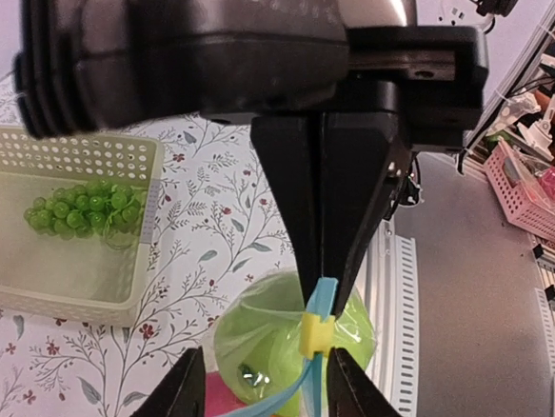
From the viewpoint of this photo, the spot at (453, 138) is 11.5 centimetres away.
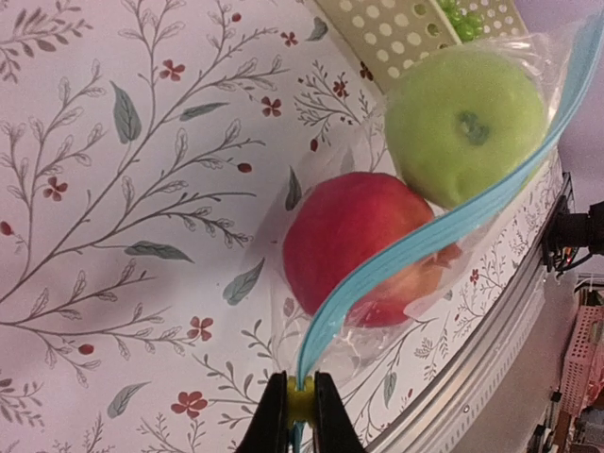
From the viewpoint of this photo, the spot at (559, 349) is 53.5 centimetres away.
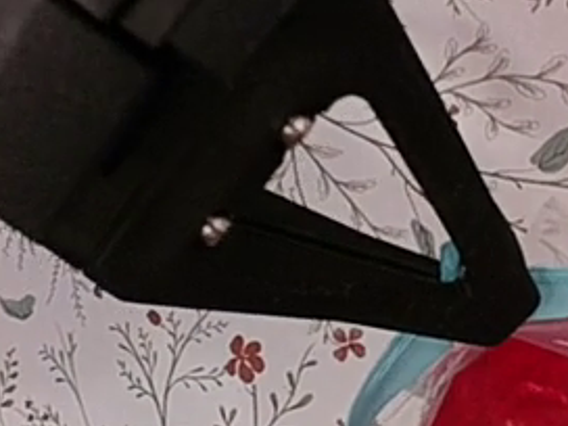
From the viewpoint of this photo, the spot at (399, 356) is 14.3 centimetres away.
